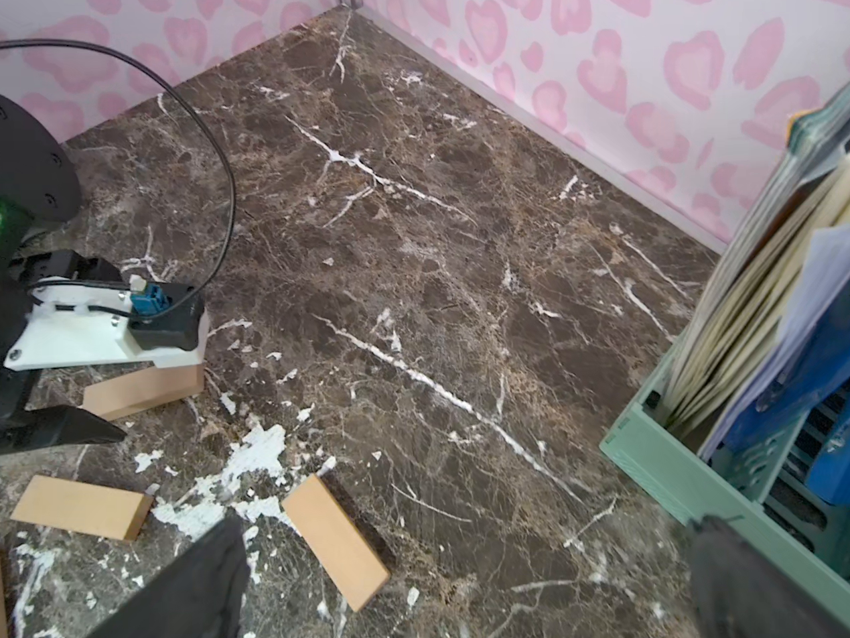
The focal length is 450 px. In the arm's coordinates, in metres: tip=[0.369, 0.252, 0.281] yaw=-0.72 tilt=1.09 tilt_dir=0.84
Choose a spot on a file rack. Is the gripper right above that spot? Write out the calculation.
File rack: at (733, 495)
Going straight down, the gripper lands at: (462, 607)
Offset right in the picture ≈ 0.156 m
Offset up in the picture ≈ 0.048 m
Picture right, in the arm's axes = (cos(yaw), sin(yaw)) = (cos(-0.72), sin(-0.72)) = (0.752, -0.659)
Picture up, in the arm's axes = (-sin(yaw), cos(yaw)) = (0.659, 0.752)
Move = offset right × picture right + offset up × picture up = 0.156 × (0.752, -0.659) + 0.048 × (0.659, 0.752) = (0.149, -0.067) m
Goal = tip + move = (0.369, 0.252) + (0.149, -0.067) = (0.518, 0.185) m
Length of the move = √(0.149² + (-0.067)²) = 0.163 m
Lined up (within 0.02 m)? 0.163 ≥ 0.02, so no
